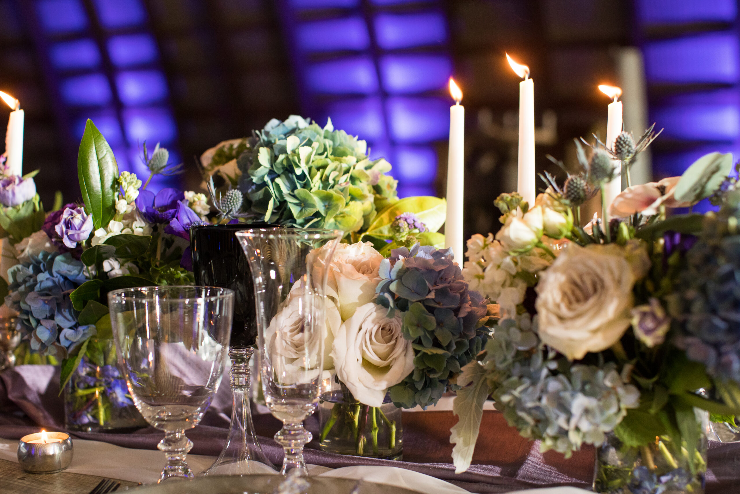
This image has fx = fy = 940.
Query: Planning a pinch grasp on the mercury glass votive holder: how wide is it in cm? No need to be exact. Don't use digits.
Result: Five centimetres
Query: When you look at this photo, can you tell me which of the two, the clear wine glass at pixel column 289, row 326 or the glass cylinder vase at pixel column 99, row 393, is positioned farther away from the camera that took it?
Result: The glass cylinder vase
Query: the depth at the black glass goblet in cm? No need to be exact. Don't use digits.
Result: Eighty-six centimetres
